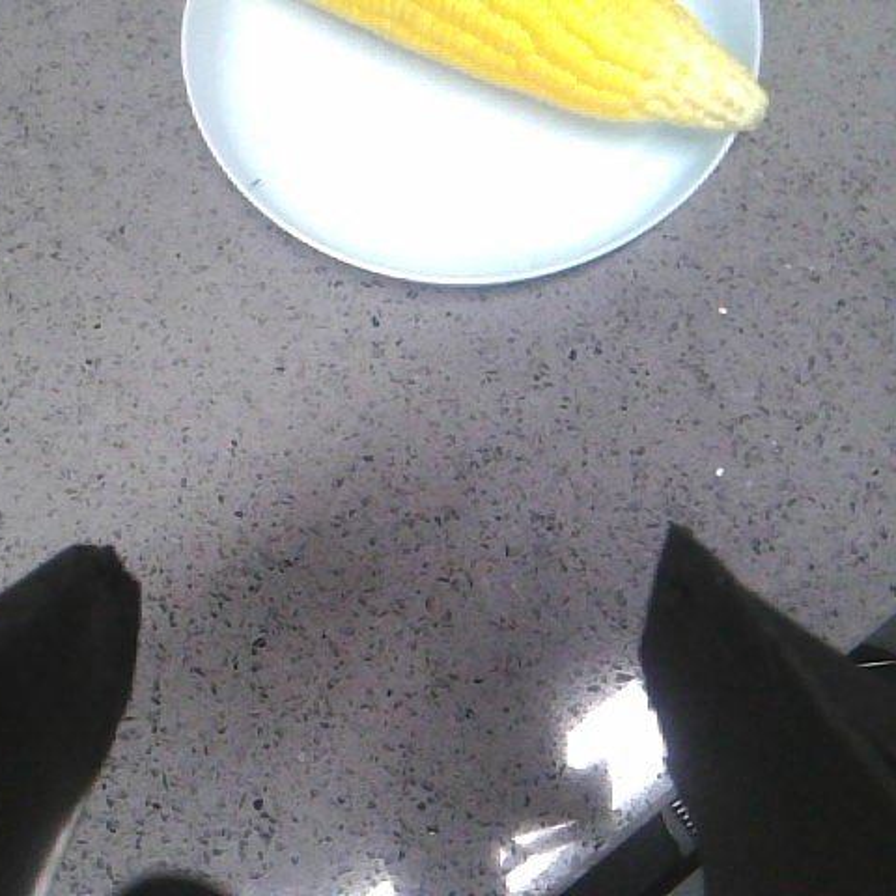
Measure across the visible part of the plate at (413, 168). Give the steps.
Physical size ≈ 15.0 cm
Edge pixels: (187, 89), (644, 231)
Size in the image = √((644 − 187)² + (231 − 89)²) = 479 px
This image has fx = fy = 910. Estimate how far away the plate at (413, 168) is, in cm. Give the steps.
Distance = focal length × physical size ÷ size in the image = 910 × 15.0 ÷ 479 = 28.5 cm
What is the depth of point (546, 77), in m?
0.27
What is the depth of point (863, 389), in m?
0.27
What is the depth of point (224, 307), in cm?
29.2
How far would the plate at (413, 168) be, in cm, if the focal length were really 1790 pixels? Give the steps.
Distance = focal length × physical size ÷ size in the image = 1790 × 15.0 ÷ 479 = 56.1 cm
